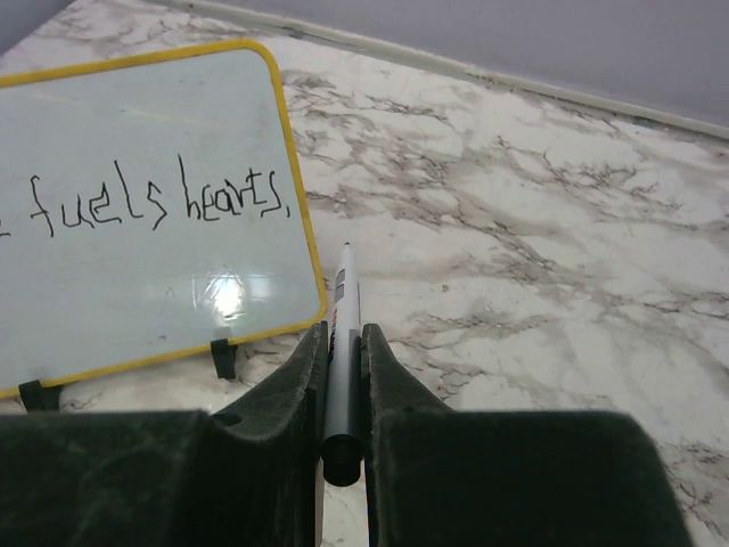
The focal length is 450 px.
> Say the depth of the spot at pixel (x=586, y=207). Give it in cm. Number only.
44.6
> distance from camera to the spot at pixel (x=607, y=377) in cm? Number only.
36.1
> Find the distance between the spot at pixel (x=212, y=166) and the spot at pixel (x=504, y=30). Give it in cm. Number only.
40.9
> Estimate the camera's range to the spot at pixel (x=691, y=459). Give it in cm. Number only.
32.9
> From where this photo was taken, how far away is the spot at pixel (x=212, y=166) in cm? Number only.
30.2
